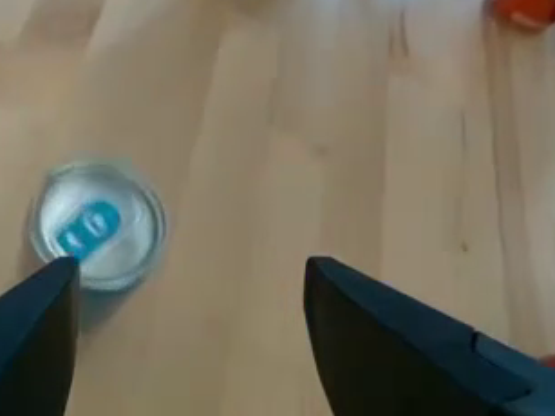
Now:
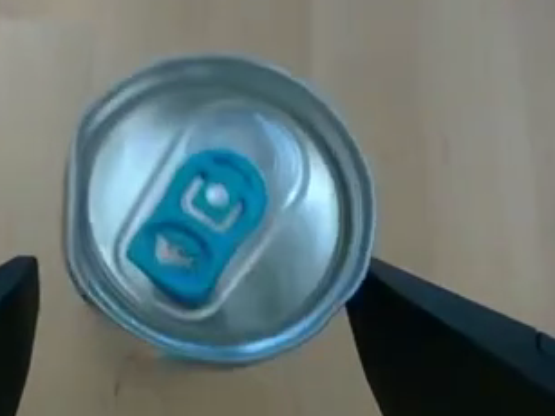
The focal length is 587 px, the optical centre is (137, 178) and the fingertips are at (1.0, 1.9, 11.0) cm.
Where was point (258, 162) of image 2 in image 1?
[122, 207]
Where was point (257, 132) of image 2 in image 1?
[125, 195]
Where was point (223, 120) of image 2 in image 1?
[111, 187]
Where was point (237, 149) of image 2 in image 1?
[115, 200]
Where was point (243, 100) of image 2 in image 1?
[122, 180]
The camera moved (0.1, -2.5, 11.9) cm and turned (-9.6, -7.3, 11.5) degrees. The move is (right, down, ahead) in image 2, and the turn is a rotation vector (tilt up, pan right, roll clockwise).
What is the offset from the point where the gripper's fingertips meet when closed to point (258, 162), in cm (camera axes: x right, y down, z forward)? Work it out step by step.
Match in image 1: (122, 207)
Lens distortion: too large to triangulate
Estimated depth ≈ 9.5 cm
Right of the camera = (x - centre x) · depth / focal length = (258 - 137) · 9.5 / 587 = 2.0 cm
Down from the camera = (y - centre y) · depth / focal length = (162 - 178) · 9.5 / 587 = -0.3 cm
Offset = (right, down, depth) - fingertips = (2.0, -0.3, 9.5) - (1.0, 1.9, 11.0) = (1.0, -2.2, -1.5) cm
Between the fingers? no
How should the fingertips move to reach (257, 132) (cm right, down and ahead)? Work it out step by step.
Match in image 1: (125, 195)
Lens distortion: small
With the camera's turn undone = (125, 195) rotated by (9.6, 7.3, -11.5) degrees = (194, 91)
Parallax in x = 194 - 257 = -63 px
Pixels from centre = 194 - 137 = 57 px
Depth = (focal length · move right - pixels from centre · move ahead) / parallax = (587 · 0.1 - 57 · 11.9) / (-63) = (58.7 - 678.3) / (-63) = -619.6 / (-63) = 9.8 cm
Right of the camera = (x - centre x) · depth / focal length = (257 - 137) · 9.8 / 587 = 2.0 cm
Down from the camera = (y - centre y) · depth / focal length = (132 - 178) · 9.8 / 587 = -0.8 cm
Offset = (right, down, depth) - fingertips = (2.0, -0.8, 9.8) - (1.0, 1.9, 11.0) = (1.0, -2.7, -1.2) cm
Between the fingers? no
